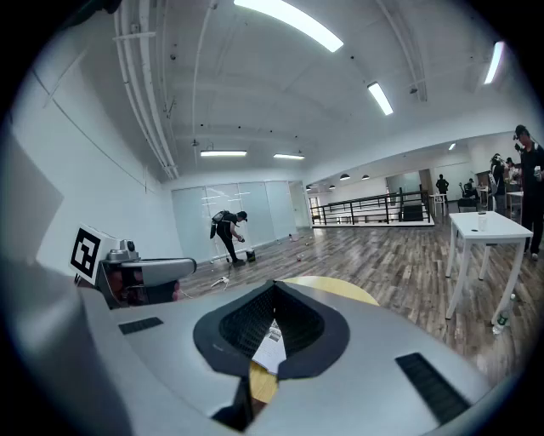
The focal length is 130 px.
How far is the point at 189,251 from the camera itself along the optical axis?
341.1 cm

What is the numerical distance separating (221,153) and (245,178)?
1.522 meters

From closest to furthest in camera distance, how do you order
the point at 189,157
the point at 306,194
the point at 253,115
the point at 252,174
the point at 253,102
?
the point at 253,102
the point at 253,115
the point at 189,157
the point at 252,174
the point at 306,194

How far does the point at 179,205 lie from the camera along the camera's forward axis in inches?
130.36

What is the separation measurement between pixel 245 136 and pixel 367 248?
4.250 metres

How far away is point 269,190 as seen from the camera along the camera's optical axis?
4855 millimetres

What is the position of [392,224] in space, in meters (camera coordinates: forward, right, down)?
(3.152, 3.570, 0.114)

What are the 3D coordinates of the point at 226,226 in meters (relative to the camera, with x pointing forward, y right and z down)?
(3.009, -1.185, 0.133)

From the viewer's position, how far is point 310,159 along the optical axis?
17.202 ft

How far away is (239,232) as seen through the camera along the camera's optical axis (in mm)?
4197

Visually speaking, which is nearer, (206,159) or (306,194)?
(206,159)

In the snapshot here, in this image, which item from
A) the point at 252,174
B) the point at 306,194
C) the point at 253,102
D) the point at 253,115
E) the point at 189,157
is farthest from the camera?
the point at 306,194

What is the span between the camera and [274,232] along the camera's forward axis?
192.60 inches

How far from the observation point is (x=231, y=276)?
2.389 metres

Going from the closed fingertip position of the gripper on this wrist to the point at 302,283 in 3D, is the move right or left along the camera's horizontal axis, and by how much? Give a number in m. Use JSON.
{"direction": "right", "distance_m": 0.146}

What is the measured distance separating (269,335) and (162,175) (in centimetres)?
460.0

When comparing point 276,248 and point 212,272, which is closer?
point 212,272

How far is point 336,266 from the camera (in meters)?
1.988

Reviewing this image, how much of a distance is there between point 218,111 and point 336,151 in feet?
13.268

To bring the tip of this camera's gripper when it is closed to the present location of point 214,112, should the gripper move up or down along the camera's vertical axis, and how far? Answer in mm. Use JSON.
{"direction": "up", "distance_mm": 2618}

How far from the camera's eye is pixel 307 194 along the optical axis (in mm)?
5566

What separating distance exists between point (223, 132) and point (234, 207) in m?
2.295

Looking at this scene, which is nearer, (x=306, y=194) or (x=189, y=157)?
(x=189, y=157)

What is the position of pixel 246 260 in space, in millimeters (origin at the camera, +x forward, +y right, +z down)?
(3260, -771, 1036)

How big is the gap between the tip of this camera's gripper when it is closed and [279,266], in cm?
252.7

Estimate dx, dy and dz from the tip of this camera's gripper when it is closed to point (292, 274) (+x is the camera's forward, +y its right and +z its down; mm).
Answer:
(1958, 298, 853)

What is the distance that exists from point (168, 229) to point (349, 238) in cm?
510.2
